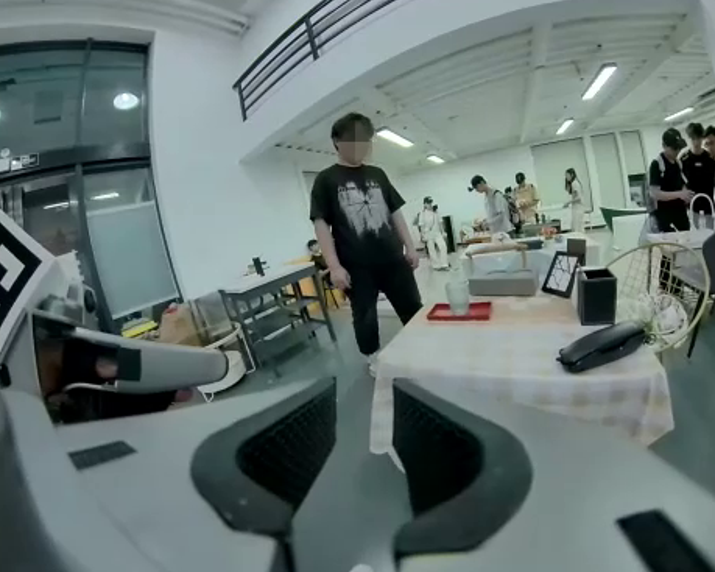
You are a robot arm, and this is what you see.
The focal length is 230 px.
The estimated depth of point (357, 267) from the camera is 121.8 cm.
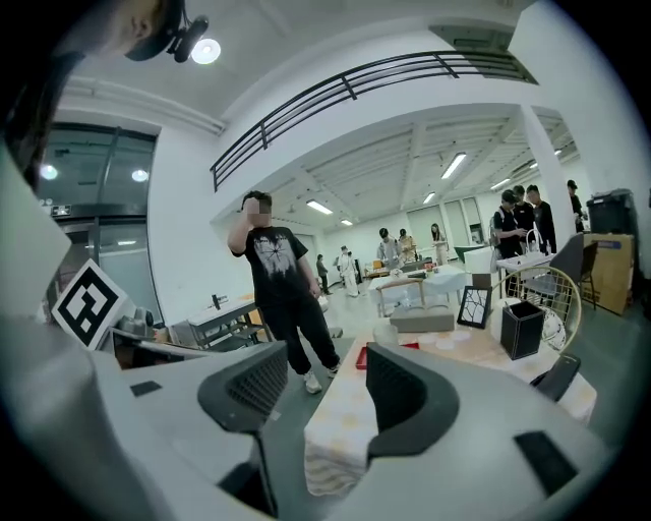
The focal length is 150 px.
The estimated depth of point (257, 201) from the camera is 94.1 cm.
